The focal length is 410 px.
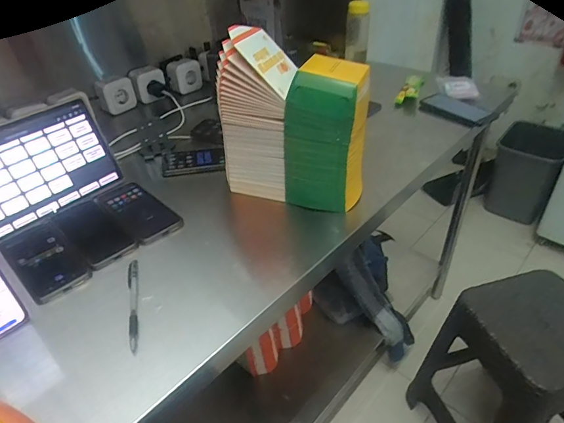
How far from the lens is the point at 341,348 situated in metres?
1.274

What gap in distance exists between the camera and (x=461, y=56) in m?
1.658

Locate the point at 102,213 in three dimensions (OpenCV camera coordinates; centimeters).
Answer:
(-30.4, 0.3, 68.7)

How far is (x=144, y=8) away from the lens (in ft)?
3.515

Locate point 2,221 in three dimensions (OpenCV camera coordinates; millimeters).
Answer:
(-444, 16, 647)

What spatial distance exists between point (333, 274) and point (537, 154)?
1.089 metres

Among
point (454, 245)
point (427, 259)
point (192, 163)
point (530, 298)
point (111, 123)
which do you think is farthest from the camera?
point (427, 259)

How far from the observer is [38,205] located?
2.230 ft

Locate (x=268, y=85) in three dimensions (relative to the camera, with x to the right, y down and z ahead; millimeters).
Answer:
(-20, -182, 585)

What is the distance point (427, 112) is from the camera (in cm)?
95.7

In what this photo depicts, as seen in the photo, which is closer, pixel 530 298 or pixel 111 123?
pixel 530 298

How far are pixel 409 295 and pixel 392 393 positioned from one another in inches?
14.21

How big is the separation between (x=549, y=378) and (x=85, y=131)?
980 millimetres

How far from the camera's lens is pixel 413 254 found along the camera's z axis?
156.0 centimetres

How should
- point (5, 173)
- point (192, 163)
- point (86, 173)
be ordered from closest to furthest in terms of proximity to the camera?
point (5, 173)
point (86, 173)
point (192, 163)

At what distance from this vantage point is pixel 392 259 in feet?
4.937

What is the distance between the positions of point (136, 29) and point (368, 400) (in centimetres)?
128.9

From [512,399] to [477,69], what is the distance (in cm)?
125.0

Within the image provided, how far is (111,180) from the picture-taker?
75.1 cm

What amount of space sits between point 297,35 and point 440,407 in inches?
45.15

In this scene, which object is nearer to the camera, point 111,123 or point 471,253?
point 111,123

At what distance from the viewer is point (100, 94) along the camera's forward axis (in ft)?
3.295
